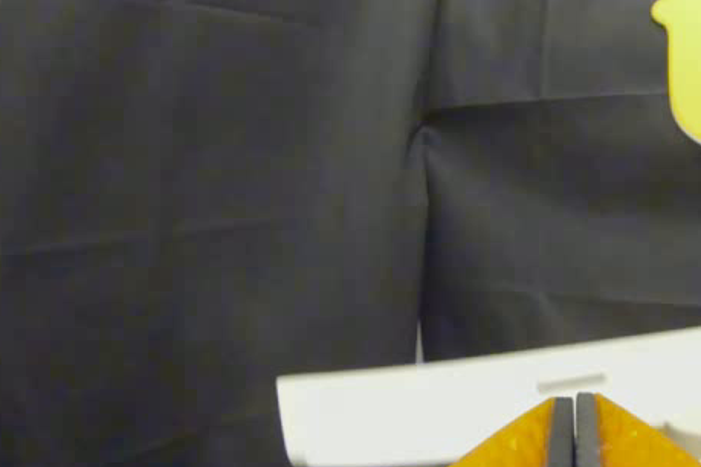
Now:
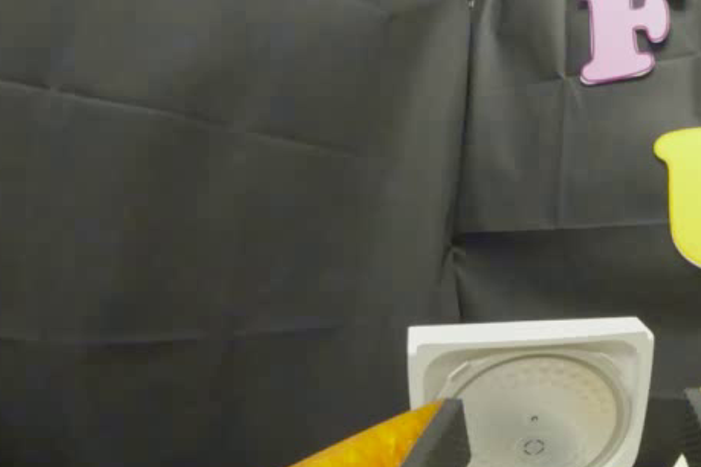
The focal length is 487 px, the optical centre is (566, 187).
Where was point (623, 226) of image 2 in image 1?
[615, 97]
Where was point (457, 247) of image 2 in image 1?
[427, 127]
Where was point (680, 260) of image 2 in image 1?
[680, 136]
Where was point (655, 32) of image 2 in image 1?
out of view
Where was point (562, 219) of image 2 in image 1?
[544, 95]
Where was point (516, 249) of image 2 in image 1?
[492, 131]
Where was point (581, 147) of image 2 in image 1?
[568, 13]
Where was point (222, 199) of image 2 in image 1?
[157, 79]
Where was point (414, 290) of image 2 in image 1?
[377, 176]
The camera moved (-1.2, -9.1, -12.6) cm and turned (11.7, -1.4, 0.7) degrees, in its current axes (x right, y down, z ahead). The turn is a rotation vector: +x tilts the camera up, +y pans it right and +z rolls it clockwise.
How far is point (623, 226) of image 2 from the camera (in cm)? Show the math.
In image 1: (615, 97)
Lens distortion: too large to triangulate
Depth by eye ≈ 102.3 cm
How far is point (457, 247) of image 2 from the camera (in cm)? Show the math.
In image 1: (427, 127)
Lens distortion: too large to triangulate
Depth by eye ≈ 122.9 cm
